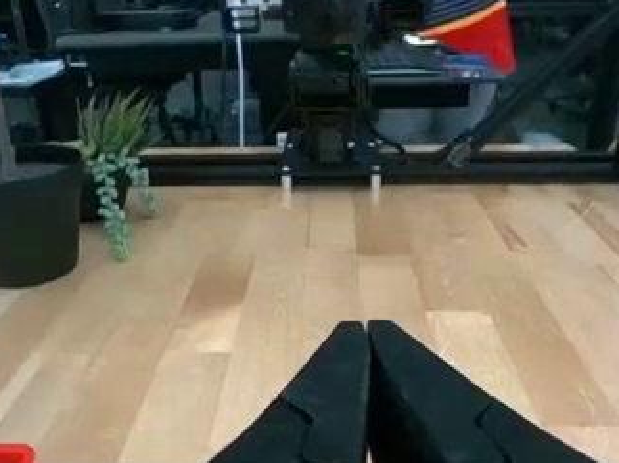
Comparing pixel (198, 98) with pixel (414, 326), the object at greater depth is pixel (198, 98).
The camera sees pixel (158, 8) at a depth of 111.6 cm.
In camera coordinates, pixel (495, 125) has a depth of 71.9 cm.
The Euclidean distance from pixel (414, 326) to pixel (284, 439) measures 39.6 cm.
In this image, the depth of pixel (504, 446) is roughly 6.3 cm.
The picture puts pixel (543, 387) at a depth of 38.1 cm.
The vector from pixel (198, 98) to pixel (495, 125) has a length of 56.2 cm.
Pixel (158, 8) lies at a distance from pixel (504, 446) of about 117.2 cm.
